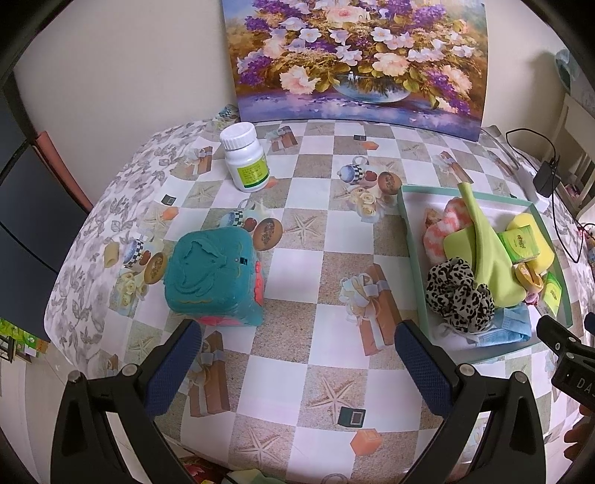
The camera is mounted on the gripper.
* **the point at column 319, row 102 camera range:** 16.6 inches
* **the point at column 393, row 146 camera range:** 14.4 inches
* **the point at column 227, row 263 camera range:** 7.1 inches
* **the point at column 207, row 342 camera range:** 9.2 inches
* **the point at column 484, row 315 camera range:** 6.2 inches
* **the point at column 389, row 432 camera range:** 6.2 inches
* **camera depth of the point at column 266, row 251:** 11.3 inches
